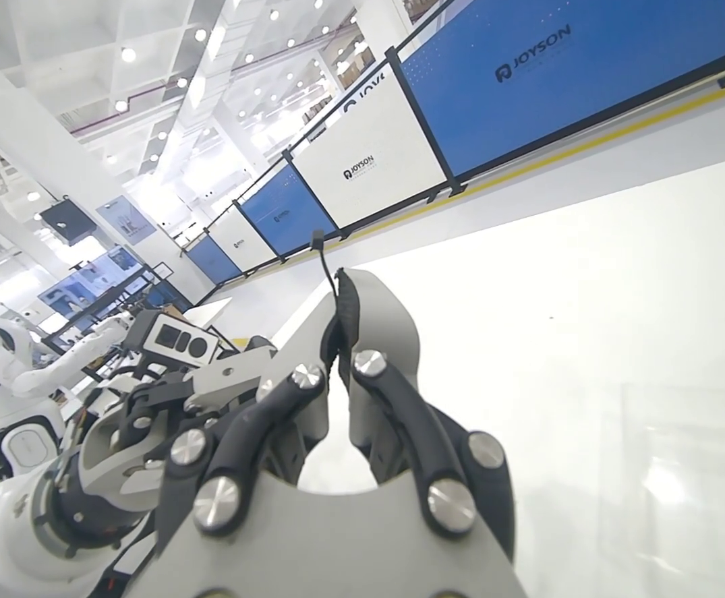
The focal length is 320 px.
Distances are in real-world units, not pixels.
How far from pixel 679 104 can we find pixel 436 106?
1206mm

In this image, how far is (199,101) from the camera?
5526mm

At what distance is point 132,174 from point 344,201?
5.017 meters

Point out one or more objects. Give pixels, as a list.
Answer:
- zip tie (320,255)

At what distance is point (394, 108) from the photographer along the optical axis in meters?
2.164

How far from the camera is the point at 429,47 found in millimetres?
1872

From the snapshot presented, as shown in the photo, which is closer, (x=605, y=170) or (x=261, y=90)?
(x=605, y=170)

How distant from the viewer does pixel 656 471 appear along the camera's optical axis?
185 mm

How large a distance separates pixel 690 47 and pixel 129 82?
702.6 centimetres

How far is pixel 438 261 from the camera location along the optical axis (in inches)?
21.01

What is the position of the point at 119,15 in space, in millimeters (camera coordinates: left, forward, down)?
(3595, 4239, -4196)

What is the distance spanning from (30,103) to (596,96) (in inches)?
219.39

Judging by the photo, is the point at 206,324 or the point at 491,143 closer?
the point at 206,324

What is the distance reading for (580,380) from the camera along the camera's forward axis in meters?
0.250

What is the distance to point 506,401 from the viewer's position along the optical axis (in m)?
0.272

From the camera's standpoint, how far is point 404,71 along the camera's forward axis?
1992mm

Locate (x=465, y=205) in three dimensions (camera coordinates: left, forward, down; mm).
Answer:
(-687, 2072, -610)

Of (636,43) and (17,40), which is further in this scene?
(17,40)
